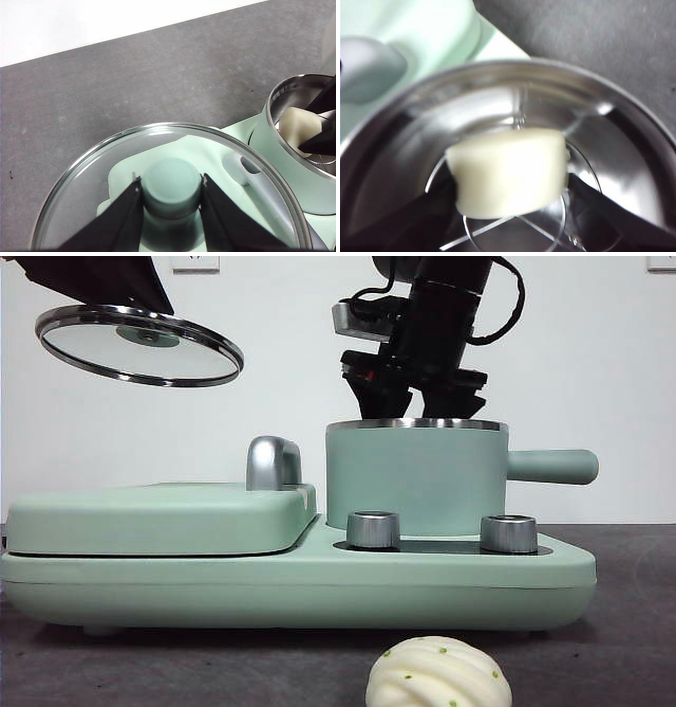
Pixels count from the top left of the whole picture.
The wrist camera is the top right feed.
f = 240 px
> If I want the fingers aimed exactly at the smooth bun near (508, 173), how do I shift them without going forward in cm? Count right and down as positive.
(-0.2, -1.7)
